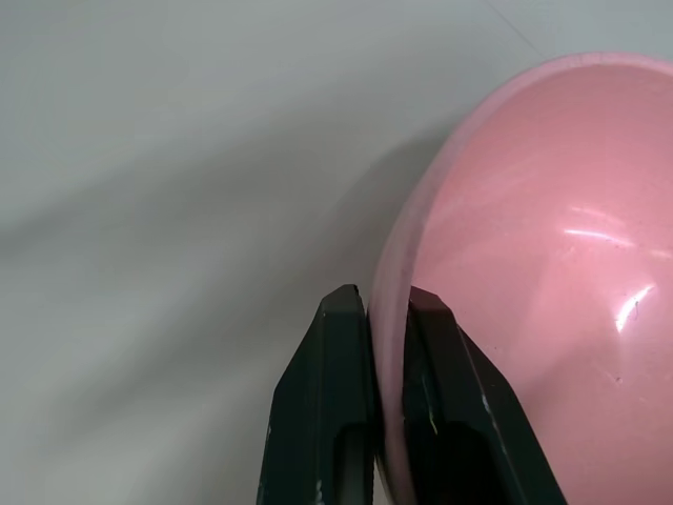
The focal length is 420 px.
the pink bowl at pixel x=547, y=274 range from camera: 13.1 centimeters.
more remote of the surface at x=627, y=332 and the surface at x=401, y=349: The surface at x=627, y=332.
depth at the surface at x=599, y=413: 12.9 centimeters.
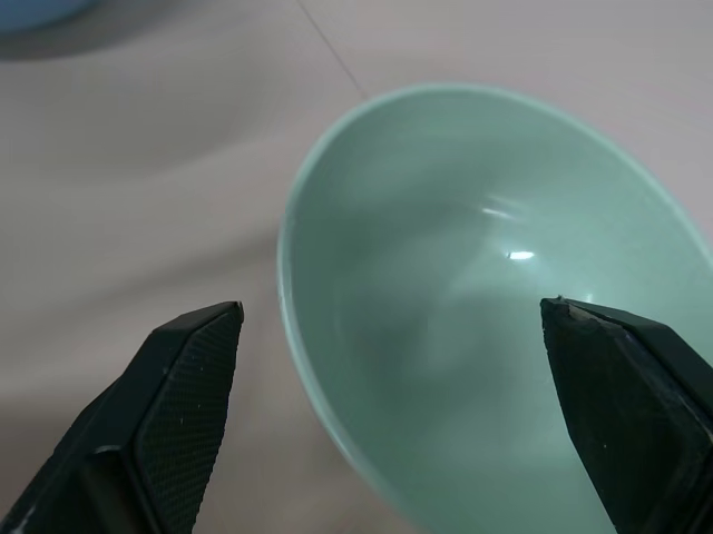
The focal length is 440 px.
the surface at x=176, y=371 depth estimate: 6.7 centimeters.
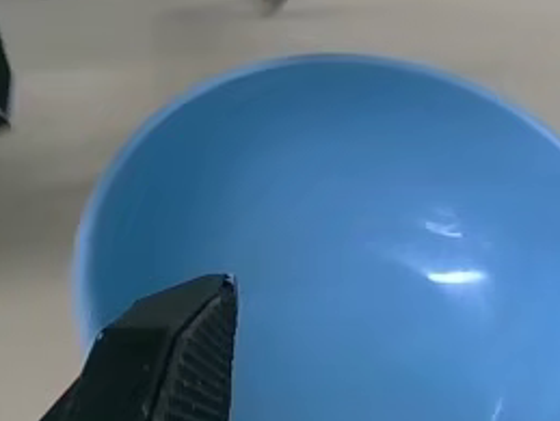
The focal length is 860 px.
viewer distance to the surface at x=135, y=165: 22.9 centimeters.
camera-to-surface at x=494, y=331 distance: 24.7 centimeters.
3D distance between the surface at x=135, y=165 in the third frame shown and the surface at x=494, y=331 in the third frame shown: 11.3 centimeters.
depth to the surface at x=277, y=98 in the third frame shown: 25.2 centimeters.
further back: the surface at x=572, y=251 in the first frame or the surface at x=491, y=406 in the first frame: The surface at x=572, y=251 in the first frame.
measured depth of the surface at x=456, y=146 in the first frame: 7.2 centimeters.
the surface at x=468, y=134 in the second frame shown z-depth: 15.6 centimeters.
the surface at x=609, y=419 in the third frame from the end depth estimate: 12.9 centimeters.
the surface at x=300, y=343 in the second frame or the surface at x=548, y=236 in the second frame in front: The surface at x=300, y=343 in the second frame.
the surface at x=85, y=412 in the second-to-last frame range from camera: 6.2 centimeters.
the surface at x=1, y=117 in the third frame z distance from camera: 18.1 centimeters.
